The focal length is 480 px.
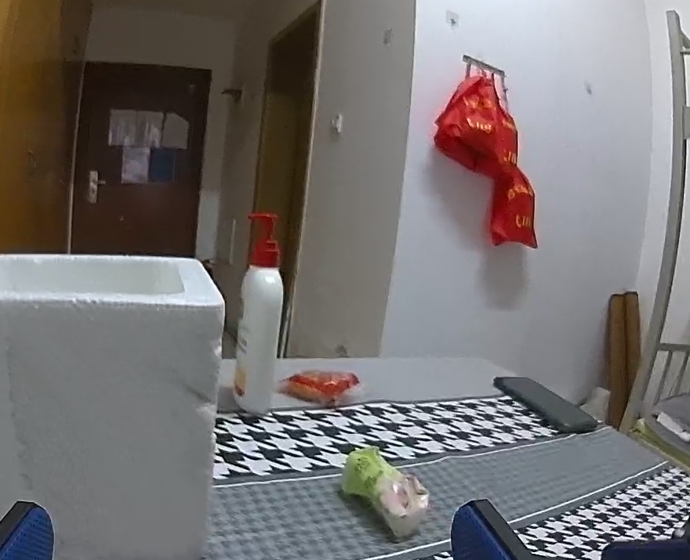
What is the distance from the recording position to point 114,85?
3350 millimetres

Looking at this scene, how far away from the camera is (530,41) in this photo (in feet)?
5.601

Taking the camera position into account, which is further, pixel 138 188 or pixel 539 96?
pixel 138 188

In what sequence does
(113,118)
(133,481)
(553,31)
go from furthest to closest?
(113,118) > (553,31) > (133,481)

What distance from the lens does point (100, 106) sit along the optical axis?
3.331 metres

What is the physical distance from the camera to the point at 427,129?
1558mm

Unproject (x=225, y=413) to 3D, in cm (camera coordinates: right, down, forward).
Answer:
(-11.8, 13.3, 45.7)

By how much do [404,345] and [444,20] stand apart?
1.175 meters

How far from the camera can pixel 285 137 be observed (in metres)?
2.884

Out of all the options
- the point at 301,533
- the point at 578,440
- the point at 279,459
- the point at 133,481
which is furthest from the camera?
the point at 578,440

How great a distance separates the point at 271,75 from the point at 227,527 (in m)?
2.933

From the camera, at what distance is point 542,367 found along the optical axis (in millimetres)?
2032

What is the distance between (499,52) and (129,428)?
1869 millimetres

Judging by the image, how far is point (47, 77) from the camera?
182.3 centimetres

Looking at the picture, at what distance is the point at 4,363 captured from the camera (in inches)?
7.09

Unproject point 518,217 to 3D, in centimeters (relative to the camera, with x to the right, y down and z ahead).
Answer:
(63.6, -24.3, 167.9)

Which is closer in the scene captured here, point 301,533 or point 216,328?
point 216,328

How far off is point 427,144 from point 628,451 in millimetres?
1246

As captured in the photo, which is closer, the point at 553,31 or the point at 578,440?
the point at 578,440

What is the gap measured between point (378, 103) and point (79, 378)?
1692 mm

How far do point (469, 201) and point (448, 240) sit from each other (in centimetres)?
16.7

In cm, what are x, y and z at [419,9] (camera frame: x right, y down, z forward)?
(29.4, -94.2, 147.7)

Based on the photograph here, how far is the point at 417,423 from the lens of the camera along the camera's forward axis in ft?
1.660
